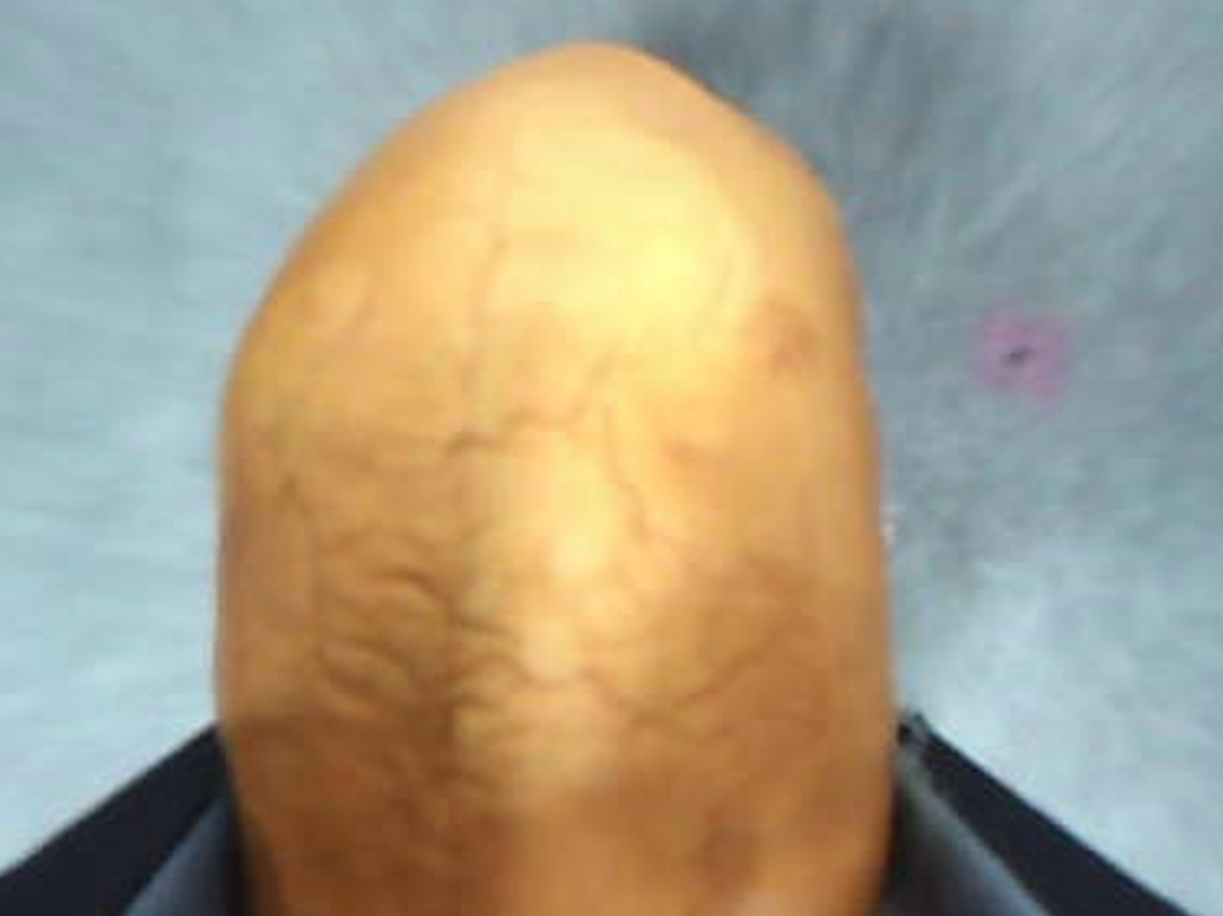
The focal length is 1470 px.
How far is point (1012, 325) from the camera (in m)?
0.17
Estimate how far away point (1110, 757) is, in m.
0.17
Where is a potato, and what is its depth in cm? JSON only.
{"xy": [554, 646], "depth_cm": 9.1}
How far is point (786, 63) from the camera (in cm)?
17.0
